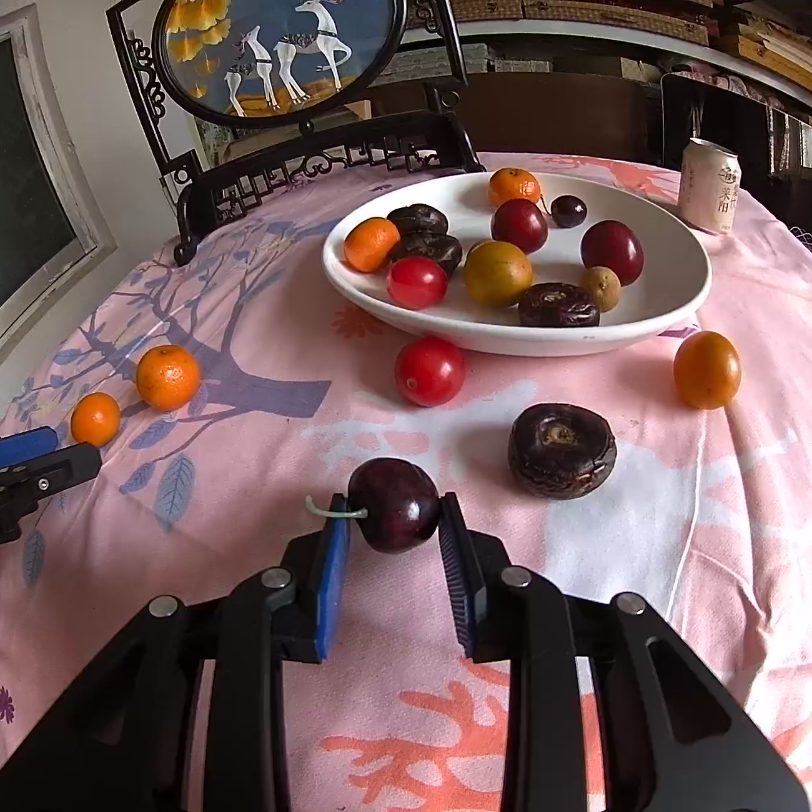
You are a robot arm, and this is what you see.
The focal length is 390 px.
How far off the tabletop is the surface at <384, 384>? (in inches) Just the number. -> 0.0
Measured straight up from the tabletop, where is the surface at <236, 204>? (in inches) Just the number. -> 1.0
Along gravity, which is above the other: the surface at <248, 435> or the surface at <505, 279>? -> surface at <505, 279>
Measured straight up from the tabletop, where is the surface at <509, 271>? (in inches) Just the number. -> 1.3
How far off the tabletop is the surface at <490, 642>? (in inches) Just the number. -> 1.9
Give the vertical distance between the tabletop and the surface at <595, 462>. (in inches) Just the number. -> 0.8
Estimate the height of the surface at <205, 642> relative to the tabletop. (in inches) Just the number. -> 2.4
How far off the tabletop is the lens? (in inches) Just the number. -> 5.2
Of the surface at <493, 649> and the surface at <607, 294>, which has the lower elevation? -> surface at <607, 294>
